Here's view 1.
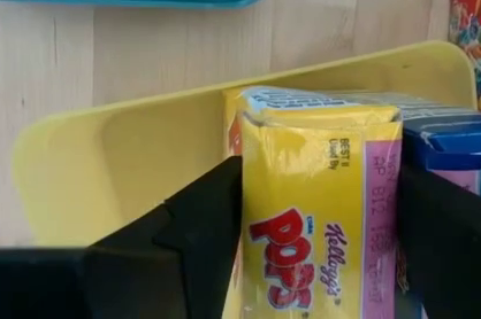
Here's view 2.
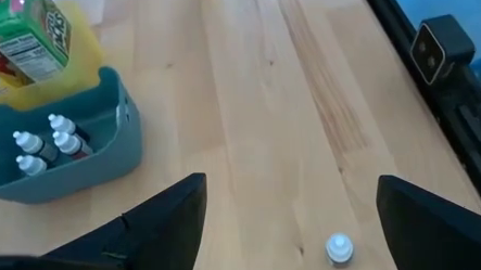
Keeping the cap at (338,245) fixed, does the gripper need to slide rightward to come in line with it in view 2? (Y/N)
Y

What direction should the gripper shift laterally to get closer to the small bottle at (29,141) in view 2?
Left

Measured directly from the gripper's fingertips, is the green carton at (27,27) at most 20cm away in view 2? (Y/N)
N

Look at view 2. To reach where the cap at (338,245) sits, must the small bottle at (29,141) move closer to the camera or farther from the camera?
Closer

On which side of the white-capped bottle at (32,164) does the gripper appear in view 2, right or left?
Right

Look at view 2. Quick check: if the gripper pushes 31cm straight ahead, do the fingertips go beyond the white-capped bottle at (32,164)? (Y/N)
Y

